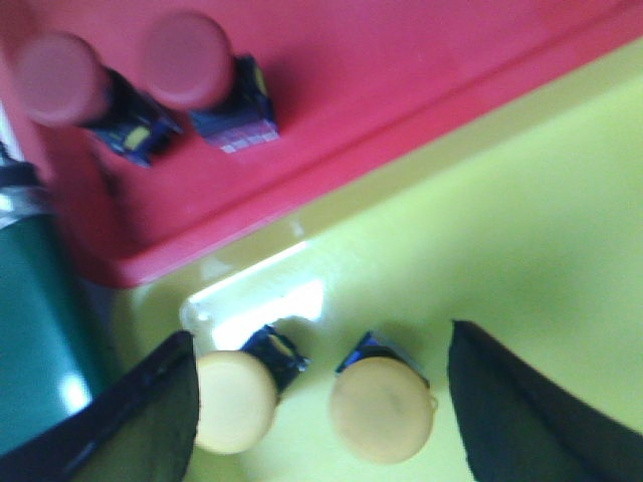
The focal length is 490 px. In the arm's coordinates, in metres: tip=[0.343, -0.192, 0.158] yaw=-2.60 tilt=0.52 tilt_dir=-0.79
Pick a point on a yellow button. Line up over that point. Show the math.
Yellow button: at (383, 406)
Going straight down, the gripper lands at: (366, 328)
Gap right in the image: about 0.010 m
Gap up in the image: about -0.024 m
Image right, in the arm's axes = (cos(yaw), sin(yaw)) = (cos(-2.60), sin(-2.60)) = (-0.857, -0.516)
Image up, in the arm's axes = (-sin(yaw), cos(yaw)) = (0.516, -0.857)
Move = gap right * image right + gap up * image up = 0.010 * (-0.857, -0.516) + (-0.024) * (0.516, -0.857) = (-0.021, 0.015) m
Target = tip + move = (0.343, -0.192) + (-0.021, 0.015) = (0.322, -0.177) m
Distance to move = sqrt((-0.021)^2 + 0.015^2) = 0.026 m
Already lined up (within 0.02 m)? 0.026 >= 0.02, so no
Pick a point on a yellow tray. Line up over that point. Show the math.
Yellow tray: at (505, 226)
Going straight down, the gripper lands at: (366, 328)
Gap right in the image: about 0.073 m
Gap up in the image: about 0.051 m
Image right, in the arm's axes = (cos(yaw), sin(yaw)) = (cos(-2.60), sin(-2.60)) = (-0.857, -0.516)
Image up, in the arm's axes = (-sin(yaw), cos(yaw)) = (0.516, -0.857)
Move = gap right * image right + gap up * image up = 0.073 * (-0.857, -0.516) + 0.051 * (0.516, -0.857) = (-0.036, -0.081) m
Target = tip + move = (0.343, -0.192) + (-0.036, -0.081) = (0.307, -0.273) m
Distance to move = sqrt((-0.036)^2 + (-0.081)^2) = 0.089 m
Already lined up (within 0.02 m)? 0.089 >= 0.02, so no
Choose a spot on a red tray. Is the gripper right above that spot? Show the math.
Red tray: at (372, 77)
Going straight down, the gripper lands at: (366, 328)
Gap right in the image: about 0.009 m
Gap up in the image: about 0.133 m
Image right, in the arm's axes = (cos(yaw), sin(yaw)) = (cos(-2.60), sin(-2.60)) = (-0.857, -0.516)
Image up, in the arm's axes = (-sin(yaw), cos(yaw)) = (0.516, -0.857)
Move = gap right * image right + gap up * image up = 0.009 * (-0.857, -0.516) + 0.133 * (0.516, -0.857) = (0.061, -0.119) m
Target = tip + move = (0.343, -0.192) + (0.061, -0.119) = (0.404, -0.311) m
Distance to move = sqrt(0.061^2 + (-0.119)^2) = 0.134 m
Lined up (within 0.02 m)? 0.134 >= 0.02, so no
